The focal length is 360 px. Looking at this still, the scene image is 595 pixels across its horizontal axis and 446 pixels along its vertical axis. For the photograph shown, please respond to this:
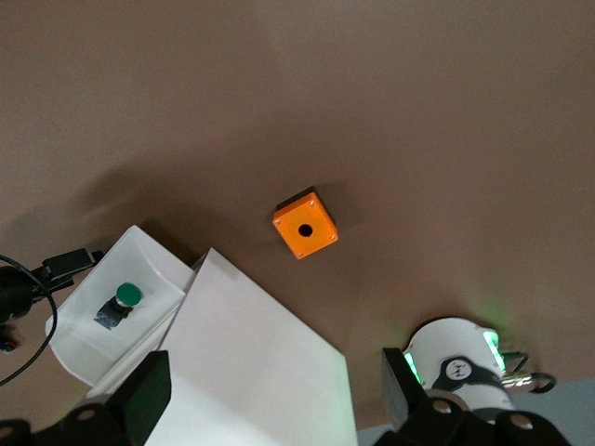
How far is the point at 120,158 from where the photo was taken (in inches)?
22.63

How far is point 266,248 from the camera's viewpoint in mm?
633

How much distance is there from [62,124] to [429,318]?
0.71 meters

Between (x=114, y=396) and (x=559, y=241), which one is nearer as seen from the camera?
(x=114, y=396)

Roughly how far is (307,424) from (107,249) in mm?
455

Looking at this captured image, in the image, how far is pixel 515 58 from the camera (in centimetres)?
48.4

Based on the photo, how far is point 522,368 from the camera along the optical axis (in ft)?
2.36

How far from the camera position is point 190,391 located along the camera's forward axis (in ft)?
1.30

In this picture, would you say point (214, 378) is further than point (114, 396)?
Yes

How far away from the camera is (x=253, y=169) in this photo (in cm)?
57.2

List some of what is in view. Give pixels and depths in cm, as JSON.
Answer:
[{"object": "cabinet", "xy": [261, 362], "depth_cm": 51.8}]

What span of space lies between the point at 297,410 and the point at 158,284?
0.937 ft

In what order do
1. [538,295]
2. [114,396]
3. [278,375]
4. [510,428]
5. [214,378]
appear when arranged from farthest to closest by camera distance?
[538,295] → [278,375] → [214,378] → [114,396] → [510,428]

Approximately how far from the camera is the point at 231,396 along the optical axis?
434mm

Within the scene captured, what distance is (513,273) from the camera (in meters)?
0.63

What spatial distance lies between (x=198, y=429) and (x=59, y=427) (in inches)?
13.50

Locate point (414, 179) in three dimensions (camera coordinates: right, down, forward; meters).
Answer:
(0.180, -0.070, 0.566)

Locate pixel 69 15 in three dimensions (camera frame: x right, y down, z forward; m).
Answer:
(-0.317, -0.288, 0.490)
